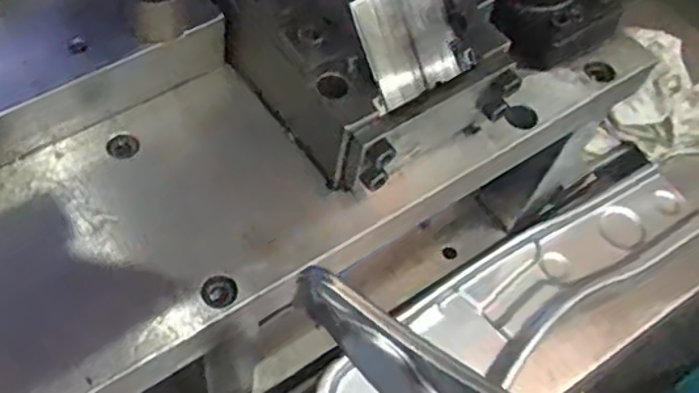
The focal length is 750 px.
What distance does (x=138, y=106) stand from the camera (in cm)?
46.7

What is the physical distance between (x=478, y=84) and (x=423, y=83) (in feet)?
0.135

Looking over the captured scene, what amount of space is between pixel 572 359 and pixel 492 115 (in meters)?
0.271

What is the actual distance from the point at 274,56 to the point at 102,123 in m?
0.119

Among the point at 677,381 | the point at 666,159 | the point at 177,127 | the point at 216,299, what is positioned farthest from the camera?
the point at 677,381

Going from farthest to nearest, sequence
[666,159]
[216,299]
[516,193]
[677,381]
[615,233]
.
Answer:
[677,381] > [666,159] > [615,233] > [516,193] > [216,299]

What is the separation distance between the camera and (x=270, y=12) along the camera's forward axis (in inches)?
17.53

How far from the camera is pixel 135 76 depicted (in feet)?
1.516

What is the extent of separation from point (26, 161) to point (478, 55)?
28.8 cm

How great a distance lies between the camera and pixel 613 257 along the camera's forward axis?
69.9cm

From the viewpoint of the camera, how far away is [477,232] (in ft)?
2.265

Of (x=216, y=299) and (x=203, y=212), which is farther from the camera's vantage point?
(x=203, y=212)

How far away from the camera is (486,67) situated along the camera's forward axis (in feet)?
1.527

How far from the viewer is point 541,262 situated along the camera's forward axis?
679 mm

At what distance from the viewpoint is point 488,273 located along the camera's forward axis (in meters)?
0.668

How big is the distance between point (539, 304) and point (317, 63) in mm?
334

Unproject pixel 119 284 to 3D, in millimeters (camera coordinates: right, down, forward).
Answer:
(-140, 54, 444)

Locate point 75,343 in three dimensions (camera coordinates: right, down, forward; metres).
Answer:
(-0.163, 0.087, 0.431)

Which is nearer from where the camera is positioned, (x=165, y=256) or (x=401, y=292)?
(x=165, y=256)

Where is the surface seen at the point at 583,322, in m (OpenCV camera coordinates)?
(0.193, 0.105, 0.675)

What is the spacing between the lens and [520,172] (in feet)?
2.004

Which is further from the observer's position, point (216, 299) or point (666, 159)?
point (666, 159)

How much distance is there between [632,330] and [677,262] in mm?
79
